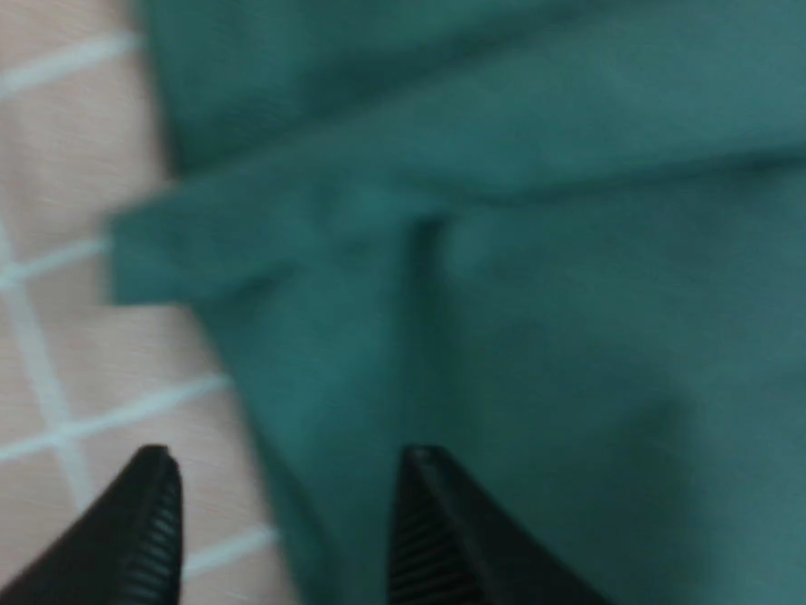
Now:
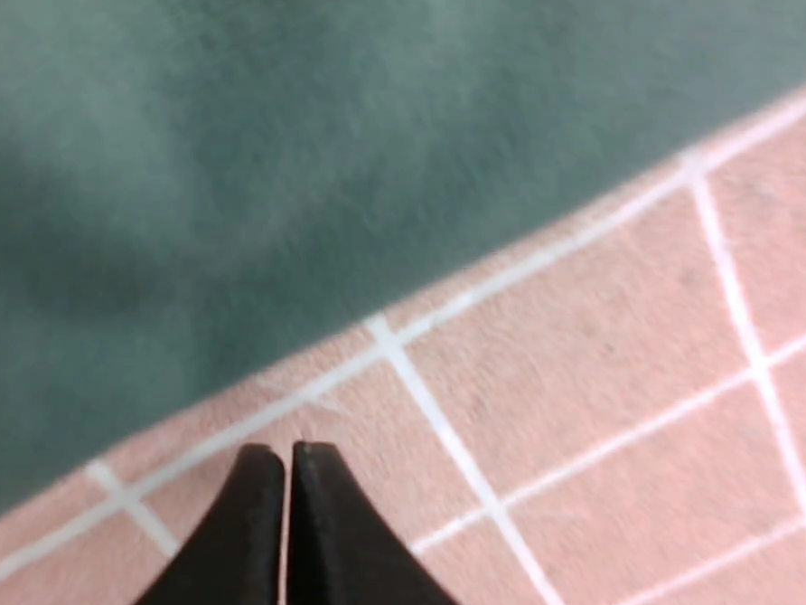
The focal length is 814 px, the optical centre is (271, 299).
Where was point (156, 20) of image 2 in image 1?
out of view
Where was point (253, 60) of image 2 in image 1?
out of view
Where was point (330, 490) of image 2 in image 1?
on the gripper
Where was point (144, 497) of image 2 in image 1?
out of view
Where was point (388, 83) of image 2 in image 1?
out of view
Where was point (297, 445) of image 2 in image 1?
on the gripper
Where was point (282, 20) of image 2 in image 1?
out of view
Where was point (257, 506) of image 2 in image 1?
on the gripper
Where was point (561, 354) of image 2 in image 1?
out of view
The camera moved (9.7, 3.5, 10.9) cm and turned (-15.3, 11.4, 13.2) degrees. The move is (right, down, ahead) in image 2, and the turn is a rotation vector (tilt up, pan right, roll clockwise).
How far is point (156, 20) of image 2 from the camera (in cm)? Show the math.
Match in image 1: out of view, so can't triangulate
Estimated depth ≈ 9.4 cm
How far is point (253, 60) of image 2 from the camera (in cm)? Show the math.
Match in image 1: out of view, so can't triangulate
Estimated depth ≈ 9.7 cm
